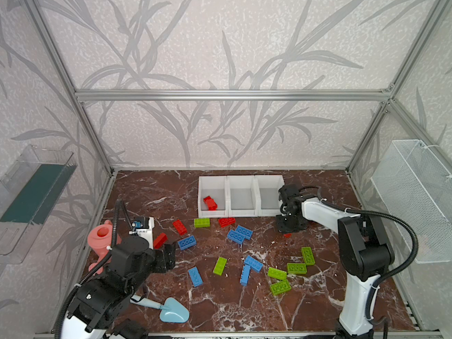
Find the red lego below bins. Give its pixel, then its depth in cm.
(225, 222), 102.1 cm
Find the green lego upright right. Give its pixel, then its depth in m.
(309, 260), 0.916 m
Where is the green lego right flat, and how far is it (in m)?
(292, 267), 0.896 m
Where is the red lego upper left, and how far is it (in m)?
(182, 229), 0.998 m
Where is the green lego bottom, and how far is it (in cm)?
(276, 288), 85.3 cm
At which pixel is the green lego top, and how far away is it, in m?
(199, 223), 1.017 m
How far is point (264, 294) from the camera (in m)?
0.858
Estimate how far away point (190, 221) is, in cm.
104.3
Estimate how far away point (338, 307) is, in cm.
83.1
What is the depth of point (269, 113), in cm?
105.0
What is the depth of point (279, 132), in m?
1.128
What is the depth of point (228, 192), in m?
1.043
